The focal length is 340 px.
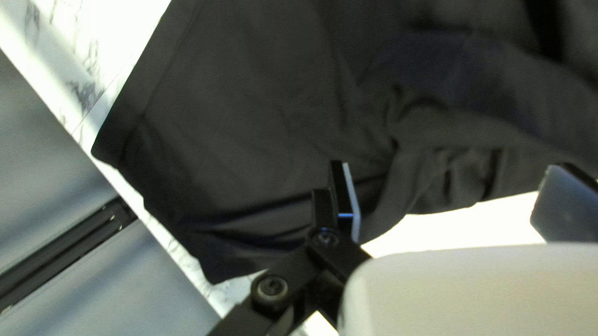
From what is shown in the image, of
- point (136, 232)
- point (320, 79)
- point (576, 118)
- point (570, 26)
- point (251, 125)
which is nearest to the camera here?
point (570, 26)

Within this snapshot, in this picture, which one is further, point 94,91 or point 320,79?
point 94,91

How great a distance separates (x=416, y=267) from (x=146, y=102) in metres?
0.43

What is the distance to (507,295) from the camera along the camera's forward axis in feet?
0.21

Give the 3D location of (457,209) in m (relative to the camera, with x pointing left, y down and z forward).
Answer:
(-0.134, 0.028, 0.288)

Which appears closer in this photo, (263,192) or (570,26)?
(570,26)

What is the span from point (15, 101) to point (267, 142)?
0.47 meters

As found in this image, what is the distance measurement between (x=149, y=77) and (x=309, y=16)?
0.729ft

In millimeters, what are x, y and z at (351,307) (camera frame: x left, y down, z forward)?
(-11, 27, 69)

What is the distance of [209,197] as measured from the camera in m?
0.47

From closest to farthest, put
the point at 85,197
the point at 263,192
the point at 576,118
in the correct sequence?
the point at 576,118
the point at 263,192
the point at 85,197

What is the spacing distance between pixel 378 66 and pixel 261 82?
0.401 feet

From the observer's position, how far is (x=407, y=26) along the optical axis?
0.809ft

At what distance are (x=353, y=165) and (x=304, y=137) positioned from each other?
0.189ft

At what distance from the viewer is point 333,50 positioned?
28.4cm

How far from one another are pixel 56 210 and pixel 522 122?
62.5cm

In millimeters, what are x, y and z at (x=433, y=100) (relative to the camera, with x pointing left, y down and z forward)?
(-97, -55, 247)

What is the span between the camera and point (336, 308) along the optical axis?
103 millimetres

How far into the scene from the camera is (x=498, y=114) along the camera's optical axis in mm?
226

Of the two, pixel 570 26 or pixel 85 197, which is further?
pixel 85 197

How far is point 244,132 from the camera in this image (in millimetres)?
379

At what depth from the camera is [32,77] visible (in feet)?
1.72

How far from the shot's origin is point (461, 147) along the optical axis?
0.26 meters
